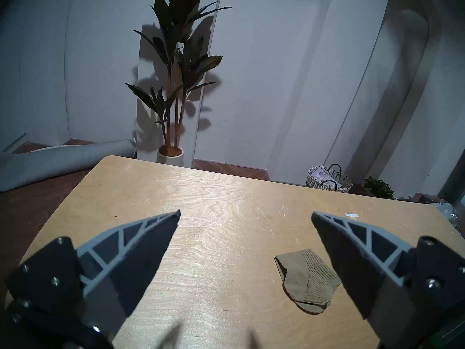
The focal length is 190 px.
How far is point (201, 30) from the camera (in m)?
1.29
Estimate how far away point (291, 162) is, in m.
1.97
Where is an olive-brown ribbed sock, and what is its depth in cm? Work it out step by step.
Position in the image: (310, 282)
Endpoints: (281, 254), (330, 302)
Apparent span = √((330 − 281)² + (302 − 254)²) = 69 px
Physical span ≈ 10.9 cm
Distance from the camera = focal length × physical span ÷ apparent span = 190 × 10.9 ÷ 69 = 30.0 cm
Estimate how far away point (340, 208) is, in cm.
52.5
